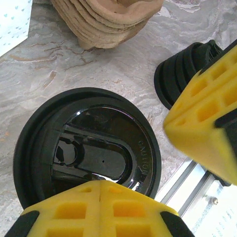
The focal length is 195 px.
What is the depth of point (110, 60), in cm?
26.5
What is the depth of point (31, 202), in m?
0.088
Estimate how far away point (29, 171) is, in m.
0.092
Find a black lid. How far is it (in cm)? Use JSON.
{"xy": [85, 143], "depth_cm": 9.6}
